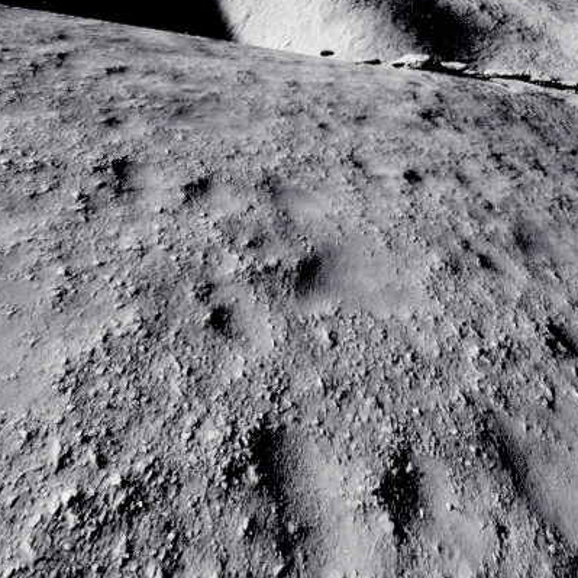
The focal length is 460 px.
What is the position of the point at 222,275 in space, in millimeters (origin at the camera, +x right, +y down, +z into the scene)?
(-721, -161, 4879)

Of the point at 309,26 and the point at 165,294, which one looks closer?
the point at 165,294

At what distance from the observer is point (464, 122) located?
462 inches

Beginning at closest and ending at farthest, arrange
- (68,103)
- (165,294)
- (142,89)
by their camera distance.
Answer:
(165,294) → (68,103) → (142,89)

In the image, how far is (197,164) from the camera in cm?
643

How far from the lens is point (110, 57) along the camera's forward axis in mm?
8678

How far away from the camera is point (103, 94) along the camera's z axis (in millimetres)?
7218

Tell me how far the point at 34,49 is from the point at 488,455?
9.42m

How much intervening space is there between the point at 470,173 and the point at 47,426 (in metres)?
8.49

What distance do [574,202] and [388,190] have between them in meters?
4.38

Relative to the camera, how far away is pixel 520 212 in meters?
8.36

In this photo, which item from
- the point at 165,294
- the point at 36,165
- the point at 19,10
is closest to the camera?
the point at 165,294

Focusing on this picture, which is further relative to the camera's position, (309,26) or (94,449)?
(309,26)

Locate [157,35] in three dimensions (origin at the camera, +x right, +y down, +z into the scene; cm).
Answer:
(-345, -664, 1113)

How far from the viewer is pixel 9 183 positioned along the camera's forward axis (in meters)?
4.91

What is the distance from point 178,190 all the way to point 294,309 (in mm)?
2300

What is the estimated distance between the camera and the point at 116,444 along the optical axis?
331cm

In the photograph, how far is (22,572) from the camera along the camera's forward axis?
265cm

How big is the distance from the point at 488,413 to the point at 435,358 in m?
0.66

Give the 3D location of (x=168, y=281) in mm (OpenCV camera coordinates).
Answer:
(-1218, -92, 4576)

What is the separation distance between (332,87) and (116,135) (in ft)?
21.3

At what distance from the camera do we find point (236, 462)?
11.5 feet

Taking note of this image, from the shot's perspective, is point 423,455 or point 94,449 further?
point 423,455
